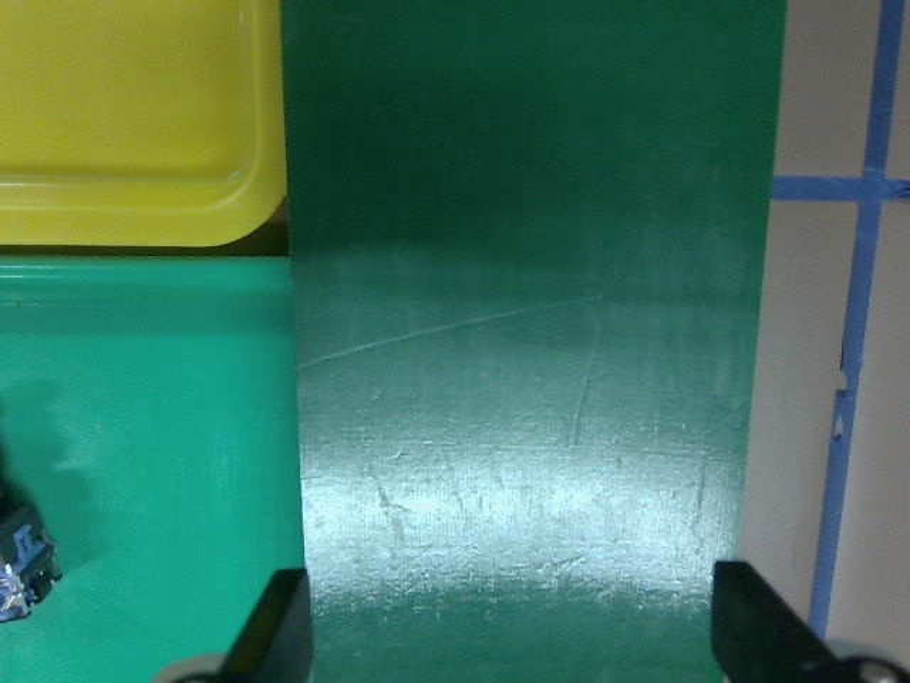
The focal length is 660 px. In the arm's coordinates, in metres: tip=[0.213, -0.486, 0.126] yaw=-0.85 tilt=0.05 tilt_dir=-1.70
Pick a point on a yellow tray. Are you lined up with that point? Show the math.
Yellow tray: at (144, 124)
Spot straight below the gripper: (487, 487)
Error right in the picture ≈ -0.128 m
Error up in the picture ≈ 0.130 m
Picture right, in the arm's axes = (cos(yaw), sin(yaw)) = (cos(-0.85), sin(-0.85)) = (0.660, -0.751)
Picture up, in the arm's axes = (-sin(yaw), cos(yaw)) = (0.751, 0.660)
Move = error right × picture right + error up × picture up = -0.128 × (0.660, -0.751) + 0.130 × (0.751, 0.660) = (0.013, 0.182) m
Goal = tip + move = (0.213, -0.486) + (0.013, 0.182) = (0.226, -0.304) m
Distance to move = √(0.013² + 0.182²) = 0.182 m
Lined up (within 0.02 m)? 0.182 ≥ 0.02, so no
